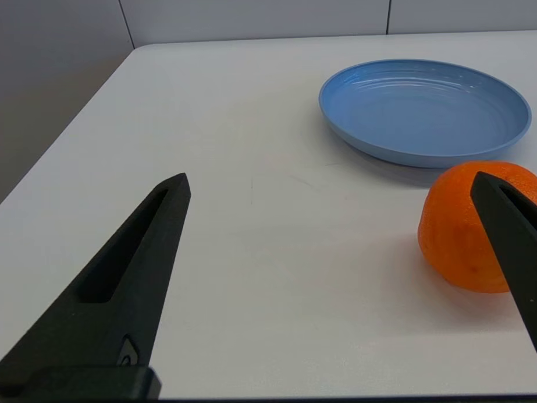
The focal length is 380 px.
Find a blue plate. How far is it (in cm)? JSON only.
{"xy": [425, 112], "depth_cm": 39.5}
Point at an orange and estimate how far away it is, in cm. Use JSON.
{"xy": [453, 237], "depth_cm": 21.3}
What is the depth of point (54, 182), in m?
0.333
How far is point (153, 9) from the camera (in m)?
0.560
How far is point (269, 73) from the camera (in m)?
0.494
